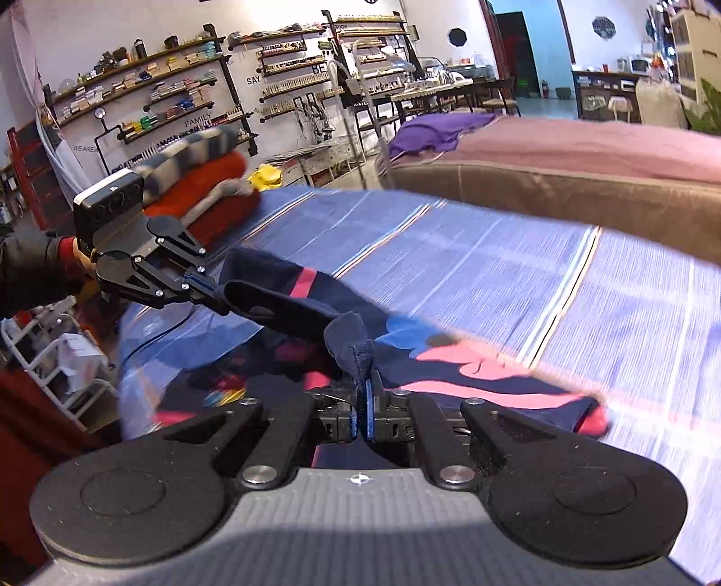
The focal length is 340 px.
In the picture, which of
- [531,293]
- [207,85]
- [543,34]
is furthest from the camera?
[543,34]

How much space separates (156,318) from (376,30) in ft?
15.984

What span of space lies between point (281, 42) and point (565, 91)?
12.202ft

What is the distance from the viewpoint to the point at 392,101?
9.807 feet

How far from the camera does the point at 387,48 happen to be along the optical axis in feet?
12.573

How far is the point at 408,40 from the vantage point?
4013mm

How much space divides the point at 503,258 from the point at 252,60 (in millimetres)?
3416

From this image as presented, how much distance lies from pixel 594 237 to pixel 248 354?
0.485 metres

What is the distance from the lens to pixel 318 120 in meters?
3.377

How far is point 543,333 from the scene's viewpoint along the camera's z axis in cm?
30.8

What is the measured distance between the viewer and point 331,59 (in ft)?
10.801

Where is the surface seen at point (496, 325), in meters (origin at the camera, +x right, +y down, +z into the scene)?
(0.145, 0.032, 0.342)

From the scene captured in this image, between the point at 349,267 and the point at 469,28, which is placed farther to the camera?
the point at 469,28

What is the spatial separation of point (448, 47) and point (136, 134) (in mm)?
4407

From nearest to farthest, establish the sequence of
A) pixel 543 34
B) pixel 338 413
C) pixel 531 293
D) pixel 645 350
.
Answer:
pixel 338 413
pixel 645 350
pixel 531 293
pixel 543 34

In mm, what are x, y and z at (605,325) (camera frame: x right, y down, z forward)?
(249, 30, 277)

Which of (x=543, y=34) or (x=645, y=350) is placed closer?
(x=645, y=350)

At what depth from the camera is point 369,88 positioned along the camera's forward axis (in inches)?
147.18

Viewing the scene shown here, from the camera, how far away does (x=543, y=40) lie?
10.192ft

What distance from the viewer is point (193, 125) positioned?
2397 millimetres

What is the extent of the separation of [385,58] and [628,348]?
16.084 feet

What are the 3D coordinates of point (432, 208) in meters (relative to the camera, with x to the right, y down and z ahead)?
(0.129, -0.160, 0.593)

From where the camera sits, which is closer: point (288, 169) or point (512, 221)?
point (512, 221)
